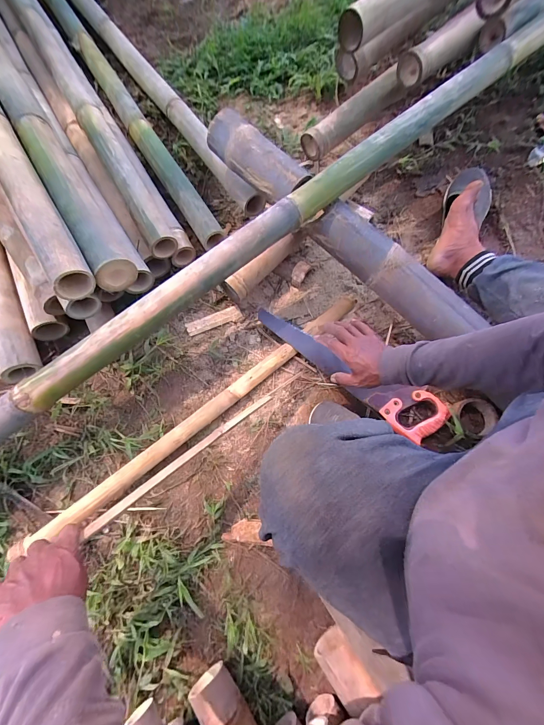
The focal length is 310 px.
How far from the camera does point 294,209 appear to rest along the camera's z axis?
1.976ft

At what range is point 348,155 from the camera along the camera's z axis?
0.637 meters

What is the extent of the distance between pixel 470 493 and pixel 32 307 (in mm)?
819

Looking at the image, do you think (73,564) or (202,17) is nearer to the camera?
(73,564)

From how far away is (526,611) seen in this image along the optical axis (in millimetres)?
121

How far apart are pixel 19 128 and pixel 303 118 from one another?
0.848m

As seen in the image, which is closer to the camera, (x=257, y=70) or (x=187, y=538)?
(x=187, y=538)

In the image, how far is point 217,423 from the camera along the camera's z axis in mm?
664

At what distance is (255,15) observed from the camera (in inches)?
47.81

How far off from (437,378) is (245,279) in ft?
1.498

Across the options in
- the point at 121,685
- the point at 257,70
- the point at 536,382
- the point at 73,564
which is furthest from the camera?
the point at 257,70

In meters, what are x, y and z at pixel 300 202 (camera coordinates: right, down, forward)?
(0.053, -0.307, 0.603)

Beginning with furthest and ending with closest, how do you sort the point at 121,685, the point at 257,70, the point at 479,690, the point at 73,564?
the point at 257,70 > the point at 121,685 > the point at 73,564 > the point at 479,690

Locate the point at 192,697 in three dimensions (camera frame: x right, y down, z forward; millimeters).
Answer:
(-127, 530, 478)

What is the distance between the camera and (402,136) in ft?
2.190

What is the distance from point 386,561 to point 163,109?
1.298 metres

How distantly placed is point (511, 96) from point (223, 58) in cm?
99.4

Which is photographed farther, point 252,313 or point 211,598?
point 252,313

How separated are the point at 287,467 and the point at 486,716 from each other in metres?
0.180

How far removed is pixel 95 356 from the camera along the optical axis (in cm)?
53.7

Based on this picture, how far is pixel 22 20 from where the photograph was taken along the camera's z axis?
101.7 centimetres

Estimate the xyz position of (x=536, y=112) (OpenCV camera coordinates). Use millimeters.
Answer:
(861, -814, 1051)

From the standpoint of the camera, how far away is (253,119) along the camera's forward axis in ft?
3.517
